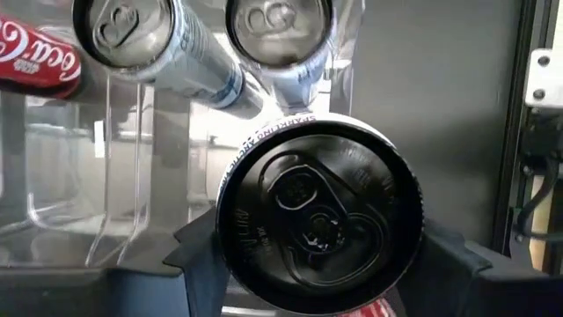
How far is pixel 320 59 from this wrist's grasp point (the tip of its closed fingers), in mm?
81

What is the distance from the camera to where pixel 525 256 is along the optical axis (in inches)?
10.79

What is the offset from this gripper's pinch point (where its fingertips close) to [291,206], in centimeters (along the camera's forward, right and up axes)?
(-3.3, -0.8, 0.6)

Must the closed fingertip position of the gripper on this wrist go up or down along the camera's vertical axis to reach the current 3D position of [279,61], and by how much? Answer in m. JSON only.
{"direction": "up", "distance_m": 0.067}

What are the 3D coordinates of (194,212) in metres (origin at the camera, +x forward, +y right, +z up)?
(0.314, -0.098, -0.058)

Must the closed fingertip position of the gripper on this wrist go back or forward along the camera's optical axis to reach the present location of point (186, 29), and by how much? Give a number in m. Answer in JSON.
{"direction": "forward", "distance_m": 0.044}

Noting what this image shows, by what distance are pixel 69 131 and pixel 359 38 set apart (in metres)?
0.337

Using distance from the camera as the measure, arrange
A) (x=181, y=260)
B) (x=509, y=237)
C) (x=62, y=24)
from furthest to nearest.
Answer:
(x=62, y=24) → (x=509, y=237) → (x=181, y=260)

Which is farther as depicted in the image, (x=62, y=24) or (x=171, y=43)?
(x=62, y=24)

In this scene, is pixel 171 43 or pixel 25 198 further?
pixel 25 198

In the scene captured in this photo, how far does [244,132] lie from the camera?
11.97 inches

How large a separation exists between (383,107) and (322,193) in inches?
9.56

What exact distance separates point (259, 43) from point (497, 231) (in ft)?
0.977

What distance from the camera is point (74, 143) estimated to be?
32.1 cm

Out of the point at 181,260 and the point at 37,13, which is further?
the point at 37,13

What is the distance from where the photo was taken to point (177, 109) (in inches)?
12.16

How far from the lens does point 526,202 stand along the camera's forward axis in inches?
10.64

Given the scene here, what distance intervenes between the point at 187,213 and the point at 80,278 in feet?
0.971

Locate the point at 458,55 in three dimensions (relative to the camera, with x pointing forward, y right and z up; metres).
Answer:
(0.283, 0.177, 0.105)

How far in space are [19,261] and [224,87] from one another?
33.5 centimetres

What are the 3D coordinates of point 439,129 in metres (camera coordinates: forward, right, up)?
(0.288, 0.159, 0.031)

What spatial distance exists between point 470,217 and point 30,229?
494 millimetres

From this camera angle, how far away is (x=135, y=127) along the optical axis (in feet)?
1.029

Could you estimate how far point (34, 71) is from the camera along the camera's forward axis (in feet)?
0.826

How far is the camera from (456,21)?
0.282 meters

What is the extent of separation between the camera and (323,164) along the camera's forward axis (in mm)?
76

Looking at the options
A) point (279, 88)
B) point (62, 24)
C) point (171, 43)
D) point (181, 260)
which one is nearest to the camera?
point (181, 260)
